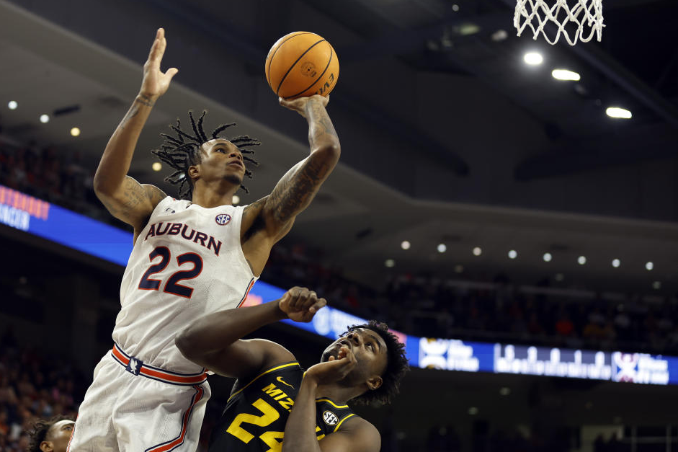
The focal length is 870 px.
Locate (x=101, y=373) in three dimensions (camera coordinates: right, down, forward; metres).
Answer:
(-0.79, 0.49, 2.92)

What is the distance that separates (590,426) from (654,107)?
11.2 meters

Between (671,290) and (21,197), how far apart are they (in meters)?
17.3

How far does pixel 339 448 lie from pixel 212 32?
11.0 meters

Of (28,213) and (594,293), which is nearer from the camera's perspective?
(28,213)

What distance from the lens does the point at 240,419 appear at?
2.88 meters

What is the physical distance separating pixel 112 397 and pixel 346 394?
0.81m

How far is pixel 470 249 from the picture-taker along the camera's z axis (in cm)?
2085

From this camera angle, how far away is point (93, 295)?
1526 cm

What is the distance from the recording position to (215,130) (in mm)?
3544

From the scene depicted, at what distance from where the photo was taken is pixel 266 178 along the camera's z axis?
1690cm

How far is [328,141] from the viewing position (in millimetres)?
2805

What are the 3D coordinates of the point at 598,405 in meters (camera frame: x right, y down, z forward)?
(6.28, 4.34, 21.17)

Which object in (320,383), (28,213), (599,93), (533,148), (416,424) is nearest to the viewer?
(320,383)

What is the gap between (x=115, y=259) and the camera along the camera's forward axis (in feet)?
42.4

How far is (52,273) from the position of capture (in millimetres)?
15133

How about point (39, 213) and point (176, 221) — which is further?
point (39, 213)

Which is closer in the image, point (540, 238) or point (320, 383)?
point (320, 383)

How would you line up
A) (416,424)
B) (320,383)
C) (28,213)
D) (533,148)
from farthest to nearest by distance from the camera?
1. (416,424)
2. (533,148)
3. (28,213)
4. (320,383)

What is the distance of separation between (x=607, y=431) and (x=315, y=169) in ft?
74.8

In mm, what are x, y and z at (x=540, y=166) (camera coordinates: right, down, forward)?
(4138, -1231, 18014)

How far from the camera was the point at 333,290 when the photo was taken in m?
18.0

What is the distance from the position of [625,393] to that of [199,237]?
61.9 feet
